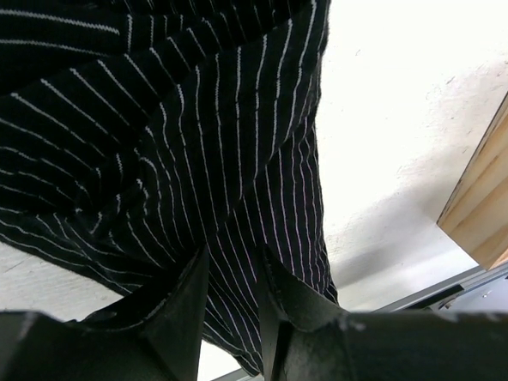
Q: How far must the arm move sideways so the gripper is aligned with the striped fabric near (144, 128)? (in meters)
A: Roughly 0.024 meters left.
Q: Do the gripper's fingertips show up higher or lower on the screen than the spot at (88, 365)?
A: In the camera image, the gripper's fingertips appear higher than the spot at (88, 365).
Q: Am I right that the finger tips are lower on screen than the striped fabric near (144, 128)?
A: Yes.
